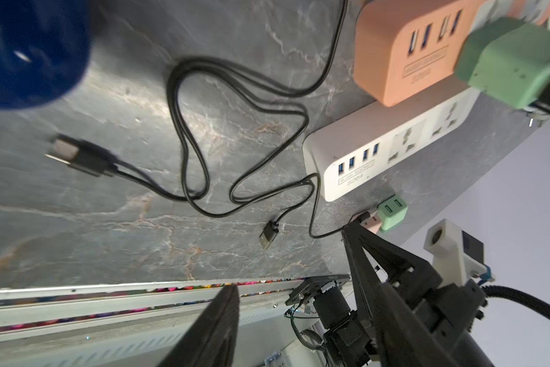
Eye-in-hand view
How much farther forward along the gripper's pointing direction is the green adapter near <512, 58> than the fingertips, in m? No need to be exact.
Approx. 0.07 m

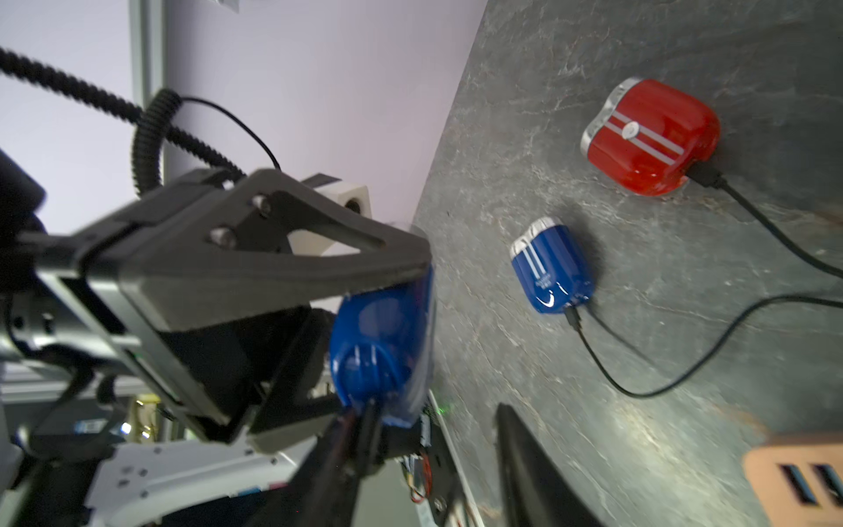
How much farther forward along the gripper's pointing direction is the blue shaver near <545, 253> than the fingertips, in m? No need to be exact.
Approx. 0.15 m

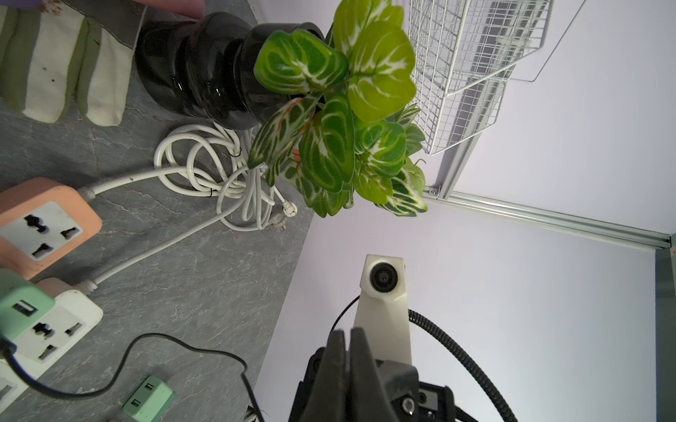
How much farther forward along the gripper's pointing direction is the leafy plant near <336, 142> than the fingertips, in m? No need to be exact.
Approx. 0.07 m

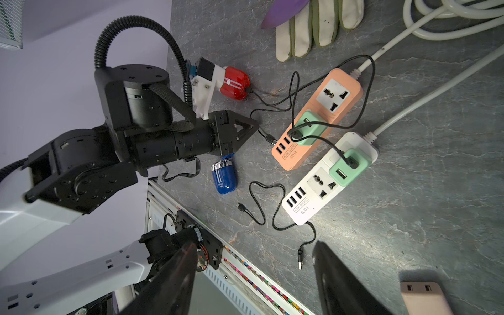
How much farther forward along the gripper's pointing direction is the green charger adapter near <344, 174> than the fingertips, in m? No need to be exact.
Approx. 0.11 m

